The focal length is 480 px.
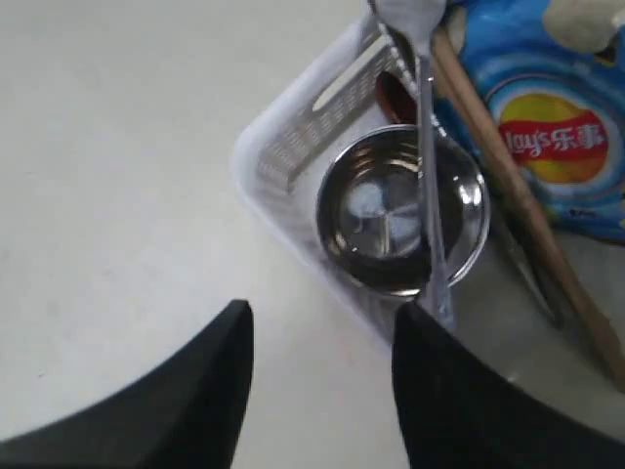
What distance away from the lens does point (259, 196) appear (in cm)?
18.8

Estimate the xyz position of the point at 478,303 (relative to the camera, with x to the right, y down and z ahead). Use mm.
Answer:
(86, 45, 248)

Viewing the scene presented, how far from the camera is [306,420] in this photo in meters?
0.26

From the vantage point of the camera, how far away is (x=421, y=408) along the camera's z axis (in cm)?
9.4

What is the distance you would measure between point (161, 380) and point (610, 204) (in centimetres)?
16.5

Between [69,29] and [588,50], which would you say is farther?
[69,29]

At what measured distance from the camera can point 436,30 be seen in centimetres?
18.2

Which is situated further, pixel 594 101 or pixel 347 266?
pixel 347 266

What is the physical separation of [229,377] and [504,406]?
0.160 ft

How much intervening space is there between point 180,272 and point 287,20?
155 millimetres

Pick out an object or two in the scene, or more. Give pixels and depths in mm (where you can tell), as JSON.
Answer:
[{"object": "wooden handle", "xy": [519, 194], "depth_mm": 192}, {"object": "basket wall", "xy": [293, 127], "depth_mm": 212}, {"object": "steel fork", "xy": [428, 176]}, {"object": "blue chip bag", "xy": [558, 137], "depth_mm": 172}]

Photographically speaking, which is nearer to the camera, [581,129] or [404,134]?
[581,129]

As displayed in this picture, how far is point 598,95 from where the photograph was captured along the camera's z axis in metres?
0.15

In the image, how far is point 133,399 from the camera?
72mm

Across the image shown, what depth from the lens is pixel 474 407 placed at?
2.83 inches

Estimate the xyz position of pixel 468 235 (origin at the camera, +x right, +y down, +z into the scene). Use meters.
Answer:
(0.061, 0.008, 0.188)

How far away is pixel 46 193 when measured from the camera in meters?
0.28

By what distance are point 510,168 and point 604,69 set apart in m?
0.06
